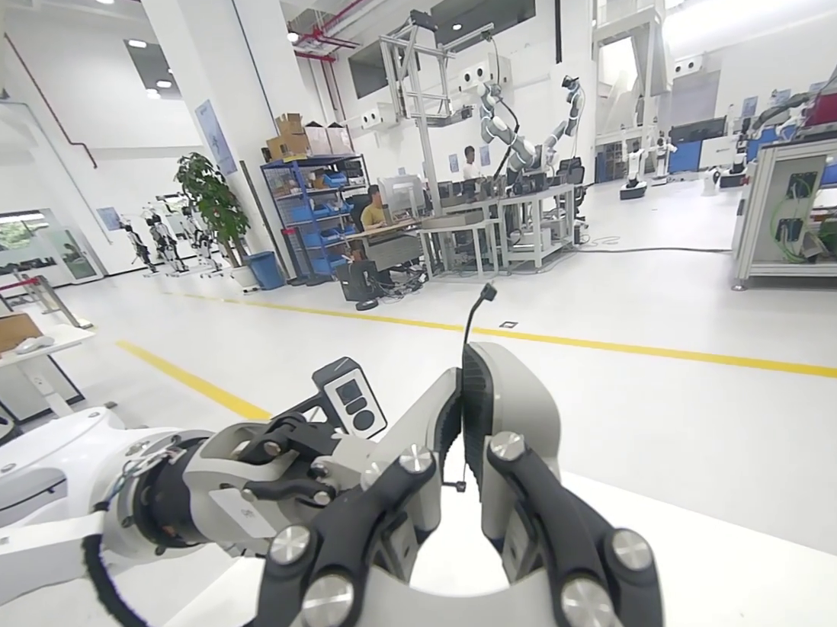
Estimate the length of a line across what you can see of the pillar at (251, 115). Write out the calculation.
True size ≈ 145.8 cm
Edge pixels: (201, 136), (307, 94)
Size in the image = √((307 - 201)² + (136 - 94)²) = 114 px
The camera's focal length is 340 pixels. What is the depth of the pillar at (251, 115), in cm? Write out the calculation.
Depth = focal length · true size / size in the image = 340 · 145.8 / 114 = 434.8 cm
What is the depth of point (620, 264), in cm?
353.7
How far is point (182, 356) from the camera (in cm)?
320.0
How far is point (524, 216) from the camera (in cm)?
391.0
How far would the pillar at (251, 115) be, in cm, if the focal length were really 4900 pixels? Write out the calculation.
Depth = focal length · true size / size in the image = 4900 · 145.8 / 114 = 6266.8 cm
